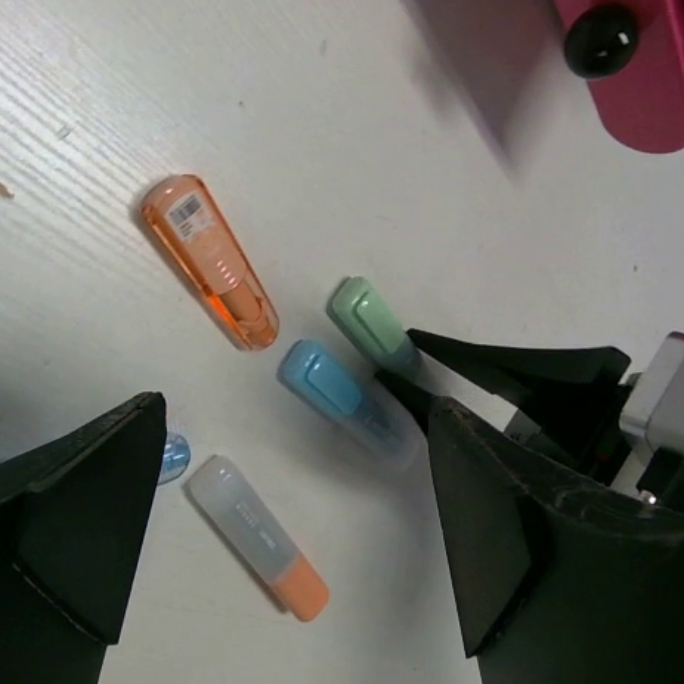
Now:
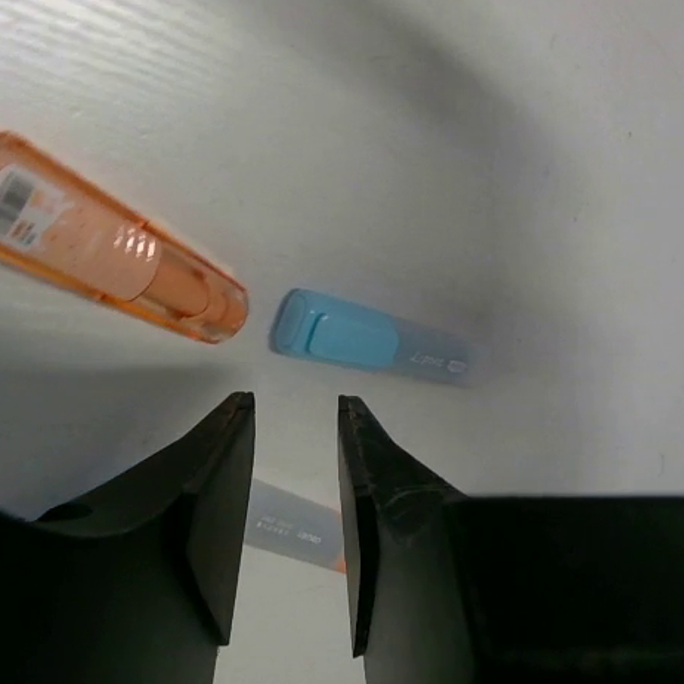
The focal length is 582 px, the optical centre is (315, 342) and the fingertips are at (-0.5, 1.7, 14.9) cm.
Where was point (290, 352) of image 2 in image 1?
[290, 378]
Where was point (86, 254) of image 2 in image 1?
[208, 255]
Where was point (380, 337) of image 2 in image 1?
[351, 389]
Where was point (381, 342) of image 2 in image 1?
[351, 393]
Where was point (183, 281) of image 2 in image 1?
[249, 298]
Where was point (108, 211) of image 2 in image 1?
[228, 236]
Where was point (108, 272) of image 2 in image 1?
[213, 272]
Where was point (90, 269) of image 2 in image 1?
[206, 265]
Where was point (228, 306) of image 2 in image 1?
[267, 326]
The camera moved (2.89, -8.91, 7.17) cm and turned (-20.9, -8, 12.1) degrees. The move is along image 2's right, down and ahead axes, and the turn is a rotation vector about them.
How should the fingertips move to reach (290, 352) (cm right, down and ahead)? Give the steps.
In image 1: (290, 378)
Lens distortion: small
Corrected for the turn = (290, 378) rotated by (20.9, 8, -12.1) degrees = (358, 157)
Shift in y = 157 - 352 = -195 px
Pixels from centre = 157 - 342 = -185 px
Depth = (focal length × move down - pixels from centre × move ahead) / shift = (582 × (-8.91) - (-185) × 7.17) / (-195) = (-5185.62 - (-1326.45)) / (-195) = -3859.17 / (-195) = 19.8 cm
Right of the camera = (x - centre x) × depth / focal length = (290 - 315) × 19.8 / 582 = -0.9 cm
Down from the camera = (y - centre y) × depth / focal length = (352 - 342) × 19.8 / 582 = 0.3 cm
From the fingertips = (right, down, depth) - fingertips = (-0.9, 0.3, 19.8) - (-0.5, 1.7, 14.9) = (-0.4, -1.4, 4.9) cm
Between the fingers? no
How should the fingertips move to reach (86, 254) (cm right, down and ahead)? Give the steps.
In image 1: (208, 255)
Lens distortion: small
Corrected for the turn = (208, 255) rotated by (20.9, 8, -12.1) degrees = (241, 40)
Shift in y = 40 - 254 = -214 px
Pixels from centre = 40 - 342 = -302 px
Depth = (focal length × move down - pixels from centre × move ahead) / shift = (582 × (-8.91) - (-302) × 7.17) / (-214) = (-5185.62 - (-2165.34)) / (-214) = -3020.28 / (-214) = 14.1 cm
Right of the camera = (x - centre x) × depth / focal length = (86 - 315) × 14.1 / 582 = -5.5 cm
Down from the camera = (y - centre y) × depth / focal length = (254 - 342) × 14.1 / 582 = -2.1 cm
From the fingertips = (right, down, depth) - fingertips = (-5.5, -2.1, 14.1) - (-0.5, 1.7, 14.9) = (-5.0, -3.8, -0.8) cm
Between the fingers? no
